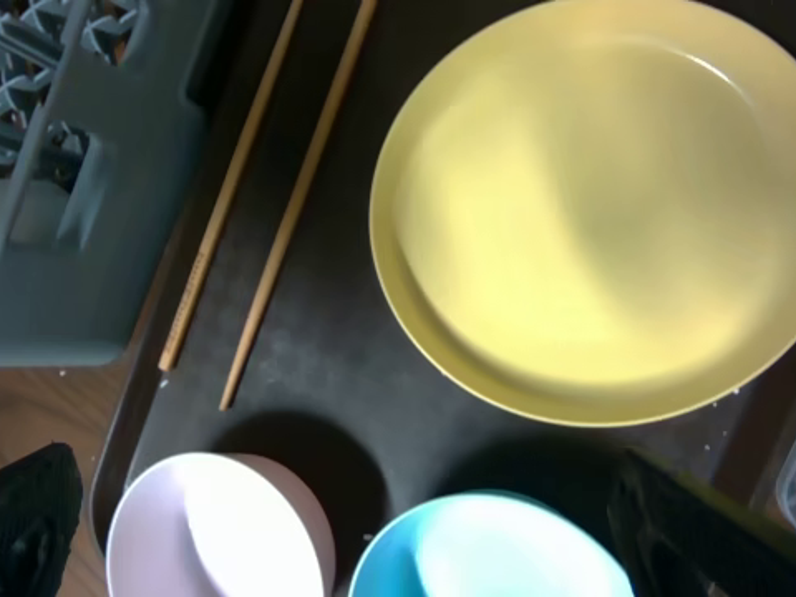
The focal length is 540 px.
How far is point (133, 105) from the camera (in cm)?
27.0
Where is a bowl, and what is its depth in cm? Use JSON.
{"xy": [219, 533], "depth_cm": 29.6}
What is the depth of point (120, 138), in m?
0.27
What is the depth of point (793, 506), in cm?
21.2
